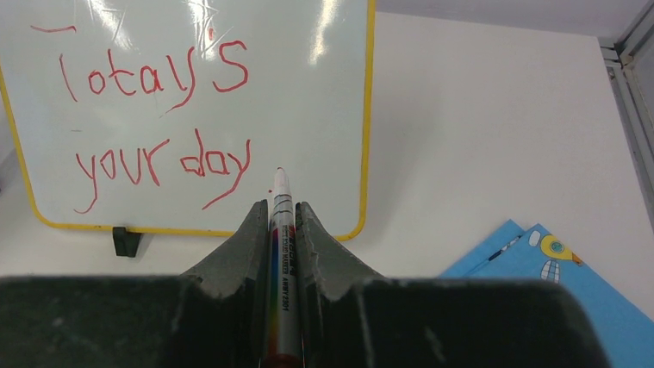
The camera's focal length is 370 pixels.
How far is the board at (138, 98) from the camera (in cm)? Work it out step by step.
Physical size: about 34.8 cm
Endpoints: (3, 98), (370, 98)
Size in pixels = 370 - 3 = 367 px
Distance from the camera = focal length * physical size / size in pixels = 370 * 34.8 / 367 = 35.1 cm
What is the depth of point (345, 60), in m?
0.31
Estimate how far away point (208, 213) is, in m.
0.37
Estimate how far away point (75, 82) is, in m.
0.34
